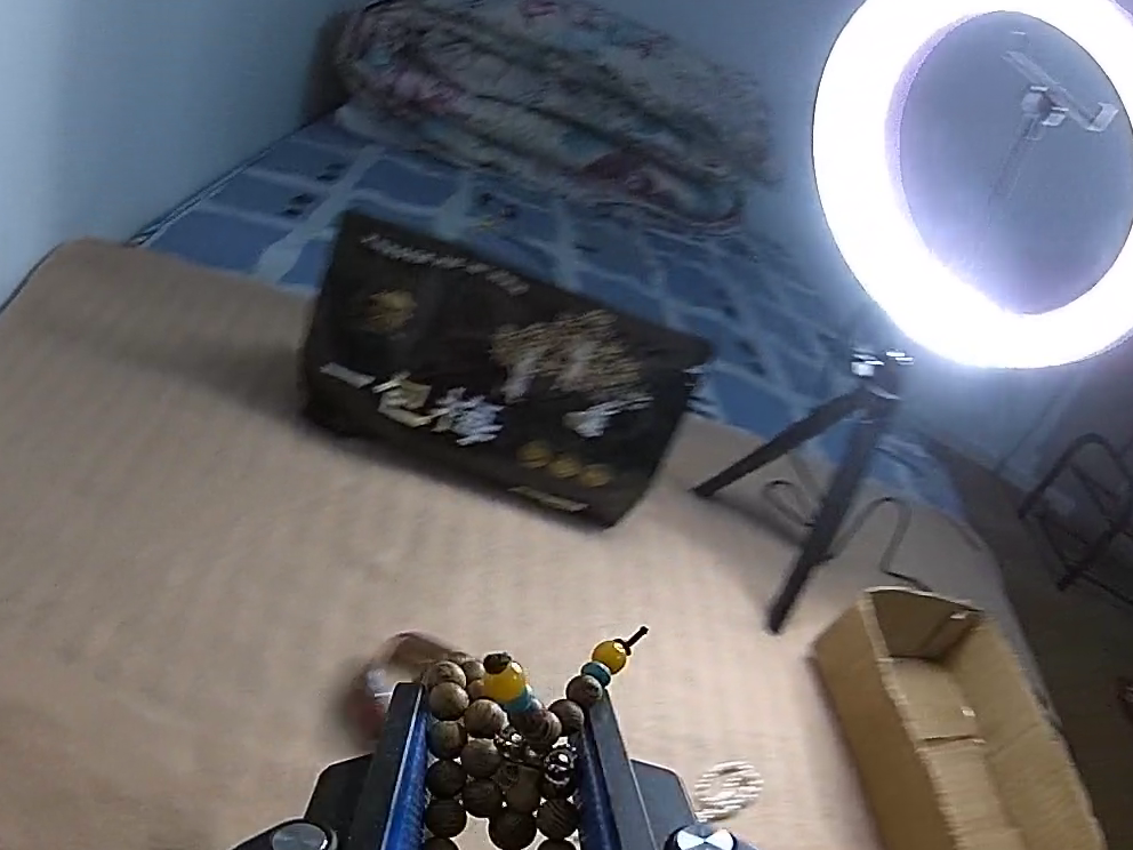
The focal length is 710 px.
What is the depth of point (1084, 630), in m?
1.39
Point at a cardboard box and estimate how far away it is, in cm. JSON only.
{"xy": [965, 769], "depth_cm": 40.5}
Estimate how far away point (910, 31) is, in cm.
25.0
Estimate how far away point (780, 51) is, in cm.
116.9
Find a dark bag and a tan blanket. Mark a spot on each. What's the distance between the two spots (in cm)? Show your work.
Dark bag: at (490, 373), depth ≈ 41.3 cm
Tan blanket: at (78, 625), depth ≈ 28.7 cm
Difference across the image ≈ 23.8 cm
Depth difference = 41.3 - 28.7 = 12.6 cm
Distance = sqrt(difference across the image^2 + depth difference^2) = sqrt(23.8^2 + 12.6^2) = 26.9 cm
